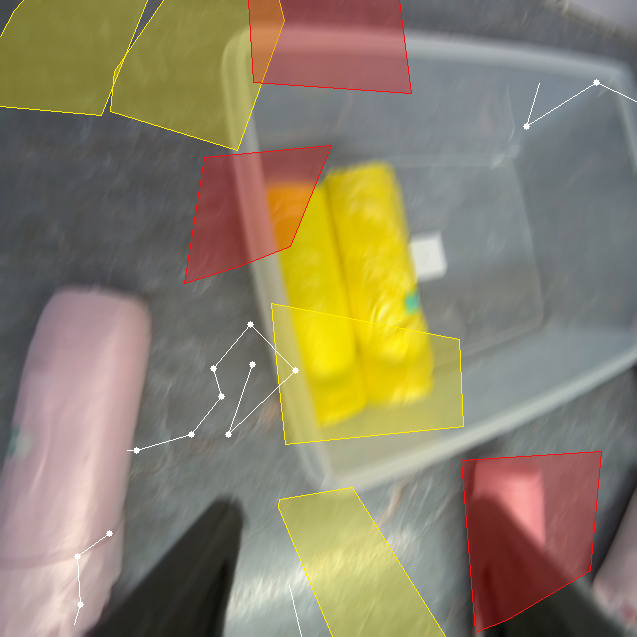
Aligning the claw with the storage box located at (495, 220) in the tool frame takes 13.7 cm right and 1.1 cm up.
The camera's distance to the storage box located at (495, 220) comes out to 32.7 cm.
